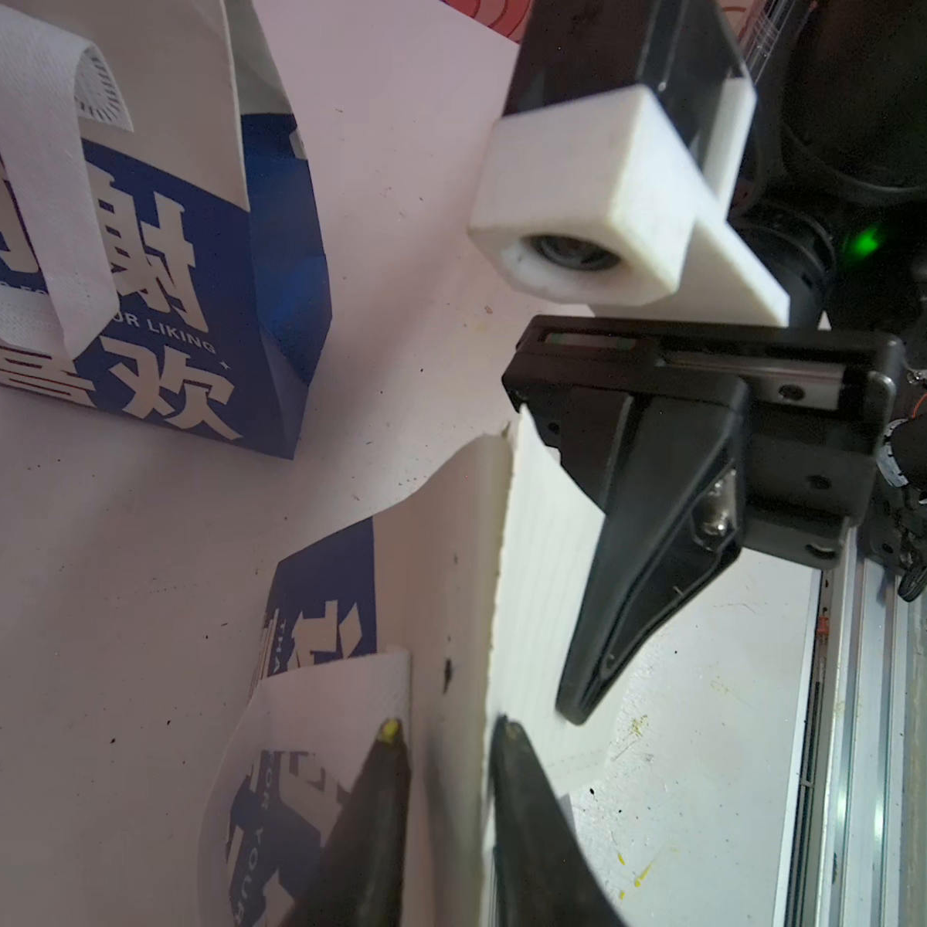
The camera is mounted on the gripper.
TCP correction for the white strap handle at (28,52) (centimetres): 11 to the left, 12 up
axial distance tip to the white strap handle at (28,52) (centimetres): 11
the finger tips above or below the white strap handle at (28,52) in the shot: below
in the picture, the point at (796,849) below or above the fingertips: below
